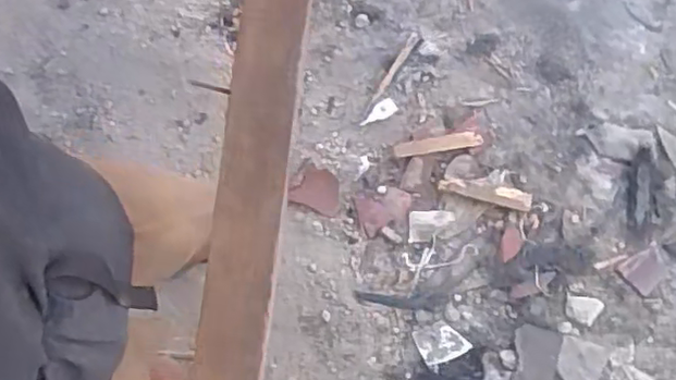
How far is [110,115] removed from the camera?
1504mm

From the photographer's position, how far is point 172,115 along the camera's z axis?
1.50m

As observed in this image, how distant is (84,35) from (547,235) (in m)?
1.10

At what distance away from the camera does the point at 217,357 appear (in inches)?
22.67

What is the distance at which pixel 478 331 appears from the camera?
1.42 meters

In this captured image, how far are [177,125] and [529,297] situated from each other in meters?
0.82

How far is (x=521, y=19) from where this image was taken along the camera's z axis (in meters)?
1.54

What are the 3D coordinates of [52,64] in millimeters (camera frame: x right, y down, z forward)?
(-629, -276, 1524)

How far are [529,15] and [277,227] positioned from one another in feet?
3.73

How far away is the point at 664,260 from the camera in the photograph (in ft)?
4.84

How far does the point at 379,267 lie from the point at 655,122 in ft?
2.21

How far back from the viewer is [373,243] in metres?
1.45

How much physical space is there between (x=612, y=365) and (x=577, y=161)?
421 mm

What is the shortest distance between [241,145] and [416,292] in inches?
35.01

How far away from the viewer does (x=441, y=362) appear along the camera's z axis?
140.4 cm

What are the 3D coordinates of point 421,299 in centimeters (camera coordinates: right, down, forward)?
(17.0, 22.4, 142.5)

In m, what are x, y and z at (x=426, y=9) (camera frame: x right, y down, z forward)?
(0.196, -0.401, 1.558)

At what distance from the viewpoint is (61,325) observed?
55.7 cm
